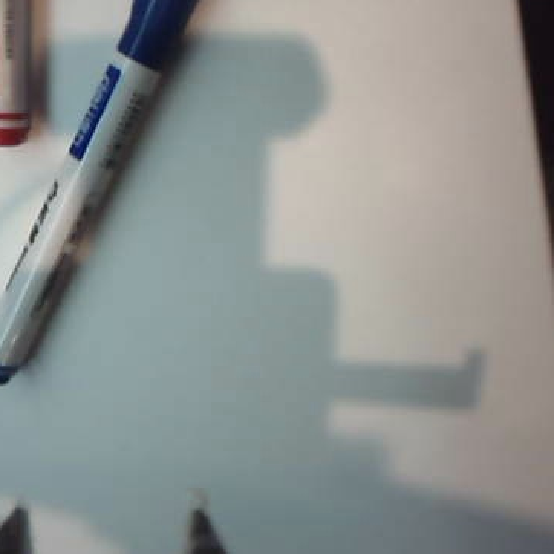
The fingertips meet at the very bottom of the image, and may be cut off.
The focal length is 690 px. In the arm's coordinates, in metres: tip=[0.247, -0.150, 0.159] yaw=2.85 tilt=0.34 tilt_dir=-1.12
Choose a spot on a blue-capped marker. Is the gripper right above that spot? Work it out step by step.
Blue-capped marker: at (84, 167)
Spot straight below the gripper: (243, 275)
Error right in the image ≈ -0.047 m
Error up in the image ≈ 0.034 m
Image right, in the arm's axes = (cos(yaw), sin(yaw)) = (cos(2.85), sin(2.85)) = (-0.958, 0.287)
Image up, in the arm's axes = (-sin(yaw), cos(yaw)) = (-0.287, -0.958)
Move = error right × image right + error up × image up = -0.047 × (-0.958, 0.287) + 0.034 × (-0.287, -0.958) = (0.035, -0.046) m
Target = tip + move = (0.247, -0.150) + (0.035, -0.046) = (0.282, -0.196) m
Length of the move = √(0.035² + (-0.046)²) = 0.058 m
Lined up (within 0.02 m)? 0.058 ≥ 0.02, so no
